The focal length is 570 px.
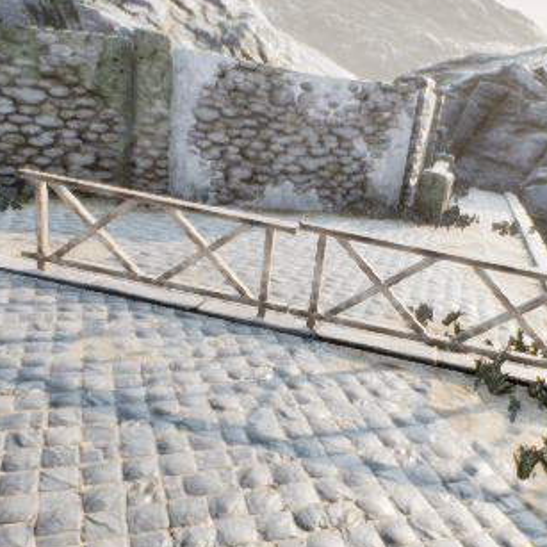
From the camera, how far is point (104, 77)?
11290 millimetres

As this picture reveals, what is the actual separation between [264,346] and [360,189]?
819 centimetres

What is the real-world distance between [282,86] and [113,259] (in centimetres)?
591

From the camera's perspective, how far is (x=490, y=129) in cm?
2161

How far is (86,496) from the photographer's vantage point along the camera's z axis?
376cm

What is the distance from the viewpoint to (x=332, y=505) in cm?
381

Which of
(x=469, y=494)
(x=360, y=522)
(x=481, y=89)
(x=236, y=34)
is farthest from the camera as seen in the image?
(x=481, y=89)

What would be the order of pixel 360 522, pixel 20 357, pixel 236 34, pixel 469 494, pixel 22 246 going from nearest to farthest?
pixel 360 522 → pixel 469 494 → pixel 20 357 → pixel 22 246 → pixel 236 34

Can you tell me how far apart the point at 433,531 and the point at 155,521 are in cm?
180

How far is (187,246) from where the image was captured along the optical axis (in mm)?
9367

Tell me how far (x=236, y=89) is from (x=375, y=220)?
414 centimetres

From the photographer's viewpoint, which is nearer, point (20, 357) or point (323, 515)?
point (323, 515)

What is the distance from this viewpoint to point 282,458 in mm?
4270

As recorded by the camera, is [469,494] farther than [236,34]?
No

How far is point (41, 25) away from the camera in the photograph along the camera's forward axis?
13456 millimetres

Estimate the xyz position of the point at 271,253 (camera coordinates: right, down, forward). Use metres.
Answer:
(0.01, -0.21, 6.47)

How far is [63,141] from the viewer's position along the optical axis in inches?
452

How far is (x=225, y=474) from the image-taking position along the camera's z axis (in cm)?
405

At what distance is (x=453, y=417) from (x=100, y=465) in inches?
118

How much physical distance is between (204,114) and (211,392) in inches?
320

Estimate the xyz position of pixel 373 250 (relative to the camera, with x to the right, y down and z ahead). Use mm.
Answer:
(1885, -418, 10454)

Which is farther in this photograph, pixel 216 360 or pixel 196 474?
pixel 216 360

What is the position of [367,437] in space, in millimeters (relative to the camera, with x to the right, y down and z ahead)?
(798, 1368, 4627)
